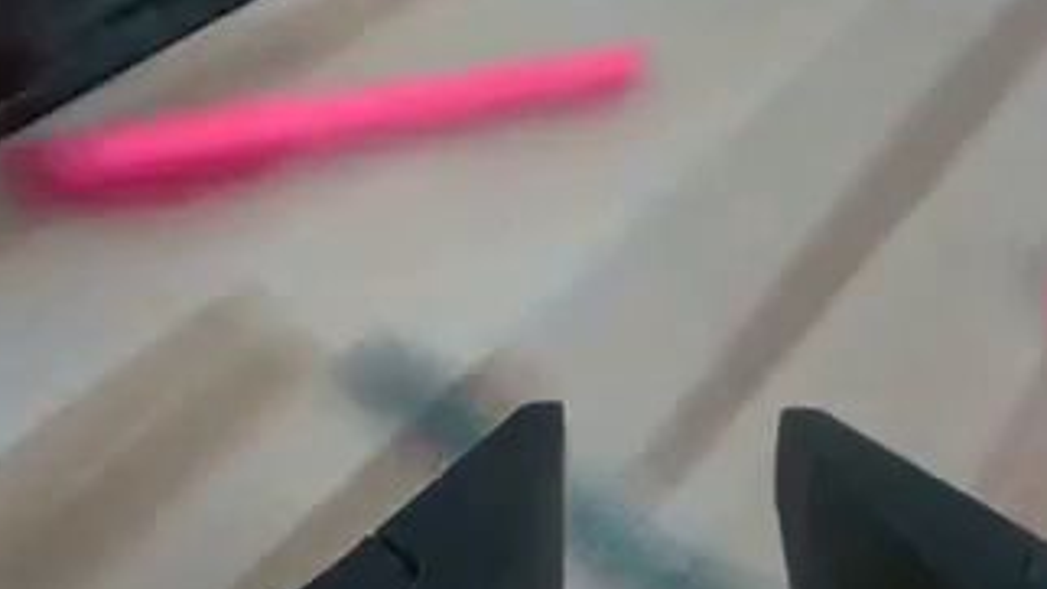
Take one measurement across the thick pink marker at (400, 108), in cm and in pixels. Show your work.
Actual size ≈ 13.4 cm
Opposite edges: (22, 180), (642, 62)
Size in the image = √((642 − 22)² + (180 − 62)²) = 631 px
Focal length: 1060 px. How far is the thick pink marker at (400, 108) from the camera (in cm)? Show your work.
Depth = focal length × actual size / size in the image = 1060 × 13.4 / 631 = 22.5 cm
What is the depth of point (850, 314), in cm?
23.0
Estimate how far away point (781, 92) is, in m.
0.264
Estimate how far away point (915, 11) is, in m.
0.294
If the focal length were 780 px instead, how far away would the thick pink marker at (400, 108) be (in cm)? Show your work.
Depth = focal length × actual size / size in the image = 780 × 13.4 / 631 = 16.6 cm
